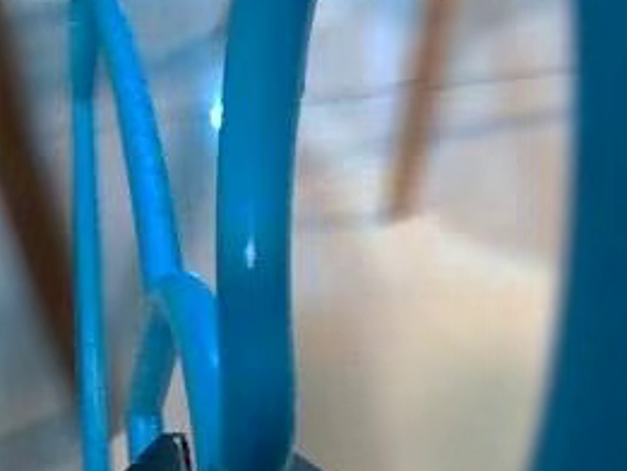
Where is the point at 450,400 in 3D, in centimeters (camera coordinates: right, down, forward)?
(11.2, 13.8, 83.7)

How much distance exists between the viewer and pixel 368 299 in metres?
0.895

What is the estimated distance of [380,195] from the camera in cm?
96.5

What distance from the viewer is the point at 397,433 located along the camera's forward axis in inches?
32.14

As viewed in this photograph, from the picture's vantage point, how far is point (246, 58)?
0.074 m

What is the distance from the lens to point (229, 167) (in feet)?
0.245

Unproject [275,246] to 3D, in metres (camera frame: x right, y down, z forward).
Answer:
(-0.003, 0.001, 0.075)

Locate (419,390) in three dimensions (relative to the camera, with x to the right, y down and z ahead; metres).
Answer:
(0.087, 0.131, 0.841)

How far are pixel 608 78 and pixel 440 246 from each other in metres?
0.890

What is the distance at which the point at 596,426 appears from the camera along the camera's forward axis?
47 millimetres

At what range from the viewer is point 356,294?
89.8cm

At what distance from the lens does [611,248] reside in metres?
0.046

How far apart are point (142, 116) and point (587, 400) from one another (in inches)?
3.63

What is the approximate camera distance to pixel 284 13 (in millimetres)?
73

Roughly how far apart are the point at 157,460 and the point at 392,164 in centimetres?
91.1
